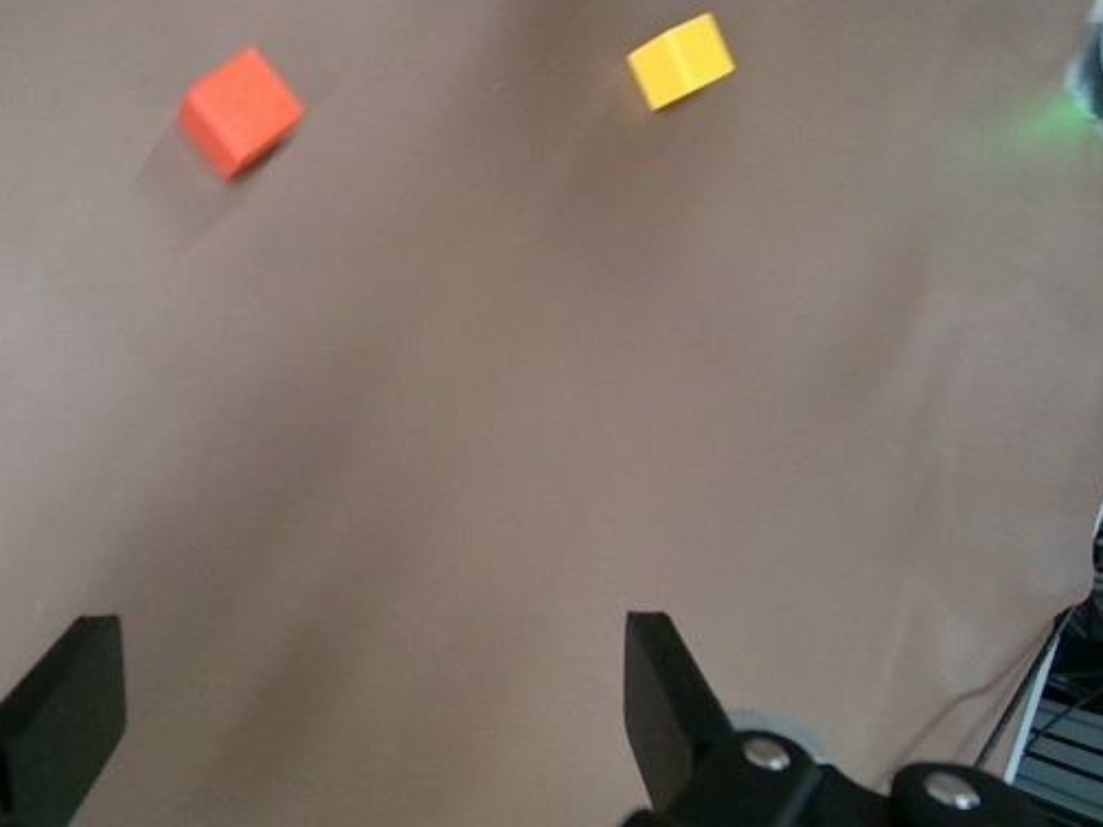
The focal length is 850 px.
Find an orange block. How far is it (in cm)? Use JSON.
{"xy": [240, 108], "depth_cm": 50.0}
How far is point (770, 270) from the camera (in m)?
0.720
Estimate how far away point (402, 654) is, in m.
0.548
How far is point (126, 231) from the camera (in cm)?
50.8
